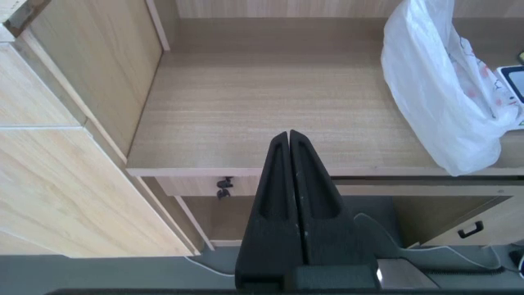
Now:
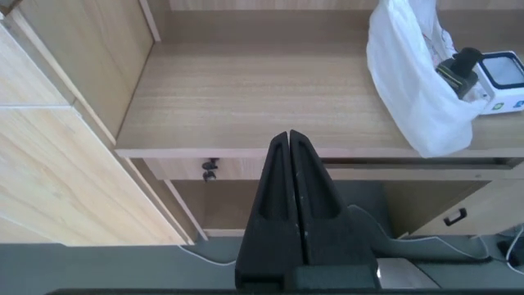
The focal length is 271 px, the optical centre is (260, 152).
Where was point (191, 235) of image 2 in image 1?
[197, 246]
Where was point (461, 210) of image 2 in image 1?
[477, 223]
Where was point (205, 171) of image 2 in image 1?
[219, 189]
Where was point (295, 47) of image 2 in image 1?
[309, 58]
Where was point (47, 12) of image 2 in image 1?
[59, 30]
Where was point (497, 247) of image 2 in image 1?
[509, 257]
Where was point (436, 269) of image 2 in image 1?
[446, 278]
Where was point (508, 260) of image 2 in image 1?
[520, 271]
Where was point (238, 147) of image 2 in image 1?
[255, 165]
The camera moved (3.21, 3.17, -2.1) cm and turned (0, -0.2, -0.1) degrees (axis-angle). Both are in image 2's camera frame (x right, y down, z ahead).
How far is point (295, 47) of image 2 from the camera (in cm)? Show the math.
Same point in image 1: (309, 58)
Lens distortion: small
With the camera's turn undone = (309, 58) rotated by (0, 0.2, 0.1) degrees = (310, 58)
Disparity in x = 310 - 295 = 15 px
Pixels from centre = 310 - 260 = 50 px
Depth = (focal length × move right - pixels from centre × move ahead) / disparity = (271 × 3.21 - 50 × (-2.1)) / 15 = (869.91 - (-105)) / 15 = 974.91 / 15 = 65.0 cm
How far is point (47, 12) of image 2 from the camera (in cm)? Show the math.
Same point in image 1: (59, 30)
Lens distortion: small
With the camera's turn undone = (59, 30) rotated by (0, 0.2, 0.1) degrees = (61, 30)
Disparity in y = 30 - 12 = 18 px
Pixels from centre = 30 - 152 = -122 px
Depth = (focal length × move down - pixels from centre × move ahead) / disparity = (271 × 3.17 - (-122) × (-2.1)) / 18 = (859.07 - 256.2) / 18 = 602.87 / 18 = 33.5 cm
